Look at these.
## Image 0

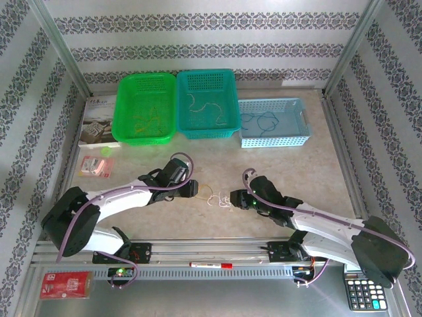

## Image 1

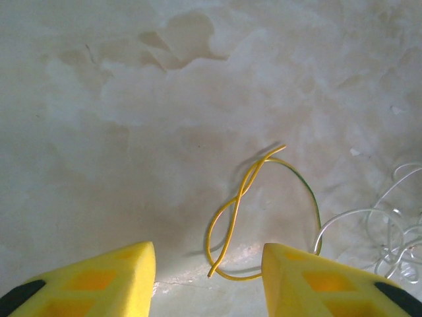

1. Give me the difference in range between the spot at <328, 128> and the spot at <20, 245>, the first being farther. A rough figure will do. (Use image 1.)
about 58 mm
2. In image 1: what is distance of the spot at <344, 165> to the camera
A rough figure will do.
about 166 mm
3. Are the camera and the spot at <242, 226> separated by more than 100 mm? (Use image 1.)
yes
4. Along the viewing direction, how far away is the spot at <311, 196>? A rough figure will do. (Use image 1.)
about 156 mm
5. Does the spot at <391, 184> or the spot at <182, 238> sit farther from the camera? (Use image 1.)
the spot at <391, 184>
